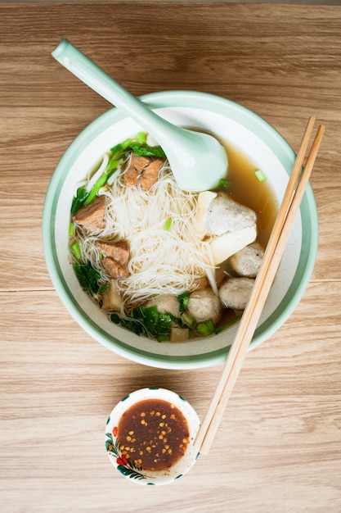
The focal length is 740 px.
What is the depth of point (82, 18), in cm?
55.7
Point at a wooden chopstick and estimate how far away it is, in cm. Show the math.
Location: (260, 287)
Opposite edges: (201, 451), (314, 120)
Size in pixels = √((314 - 201)² + (451 - 120)²) = 350 px
Real size ≈ 22.7 cm
Distance from the camera = focal length × real size / size in pixels = 740 × 22.7 / 350 = 48.0 cm
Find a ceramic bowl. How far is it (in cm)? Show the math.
Location: (239, 138)
Opposite edges: (84, 327), (302, 123)
Size in pixels = √((302 - 84)² + (327 - 123)²) = 299 px
Real size ≈ 19.6 cm
Distance from the camera = focal length × real size / size in pixels = 740 × 19.6 / 299 = 48.5 cm
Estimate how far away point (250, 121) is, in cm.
48.6
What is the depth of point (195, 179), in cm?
53.0
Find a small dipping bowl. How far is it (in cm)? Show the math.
Location: (119, 444)
Opposite edges: (136, 482), (165, 388)
Size in pixels = √((165 - 136)² + (482 - 388)²) = 98 px
Real size ≈ 7.1 cm
Distance from the camera = focal length × real size / size in pixels = 740 × 7.1 / 98 = 53.6 cm
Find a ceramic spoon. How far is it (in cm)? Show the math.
Location: (173, 140)
Opposite edges: (57, 47), (221, 178)
Size in pixels = √((221 - 57)² + (178 - 47)²) = 210 px
Real size ≈ 13.9 cm
Distance from the camera = focal length × real size / size in pixels = 740 × 13.9 / 210 = 49.0 cm
